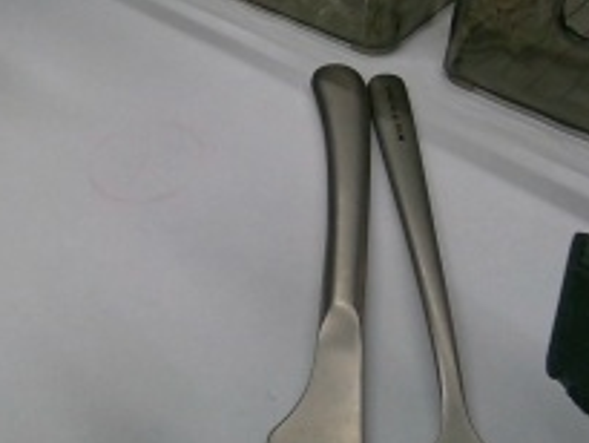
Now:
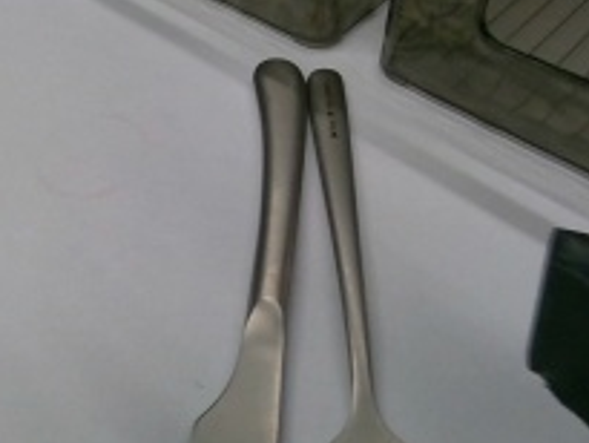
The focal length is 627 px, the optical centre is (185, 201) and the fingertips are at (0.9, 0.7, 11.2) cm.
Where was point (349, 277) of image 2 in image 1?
[430, 282]
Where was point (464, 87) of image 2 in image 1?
[537, 88]
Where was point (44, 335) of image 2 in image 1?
[97, 343]
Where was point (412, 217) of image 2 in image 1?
[491, 220]
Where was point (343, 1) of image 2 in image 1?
[402, 7]
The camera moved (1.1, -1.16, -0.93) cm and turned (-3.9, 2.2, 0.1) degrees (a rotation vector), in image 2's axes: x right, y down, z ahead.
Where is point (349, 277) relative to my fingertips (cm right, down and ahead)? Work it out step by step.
Match in image 1: (430, 282)
Lens distortion: small
Corrected for the turn = (430, 282) rotated by (3.9, -2.2, -0.1) degrees = (401, 238)
Disparity in x = 401 - 349 = 52 px
Pixels from centre = 401 - 185 = 216 px
Depth = (focal length · move right - pixels from centre · move ahead) / disparity = (627 · 1.1 - 216 · (-0.93)) / 52 = (689.7 - (-200.88)) / 52 = 890.58 / 52 = 17.1 cm
Right of the camera = (x - centre x) · depth / focal length = (349 - 185) · 17.1 / 627 = 4.5 cm
Down from the camera = (y - centre y) · depth / focal length = (277 - 201) · 17.1 / 627 = 2.1 cm
From the fingertips = (right, down, depth) - fingertips = (4.5, 2.1, 17.1) - (0.9, 0.7, 11.2) = (3.6, 1.4, 5.9) cm
Would the fingertips close on that exact spot? no
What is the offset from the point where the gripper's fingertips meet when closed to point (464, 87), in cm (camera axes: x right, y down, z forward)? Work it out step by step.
Match in image 1: (537, 88)
Lens distortion: small
Corrected for the turn = (537, 88) rotated by (3.9, -2.2, -0.1) degrees = (511, 46)
Disparity in x = 511 - 464 = 47 px
Pixels from centre = 511 - 185 = 326 px
Depth = (focal length · move right - pixels from centre · move ahead) / disparity = (627 · 1.1 - 326 · (-0.93)) / 47 = (689.7 - (-303.18)) / 47 = 992.88 / 47 = 21.1 cm
Right of the camera = (x - centre x) · depth / focal length = (464 - 185) · 21.1 / 627 = 9.4 cm
Down from the camera = (y - centre y) · depth / focal length = (87 - 201) · 21.1 / 627 = -3.8 cm
From the fingertips = (right, down, depth) - fingertips = (9.4, -3.8, 21.1) - (0.9, 0.7, 11.2) = (8.5, -4.5, 9.9) cm
Would the fingertips close on that exact spot? no
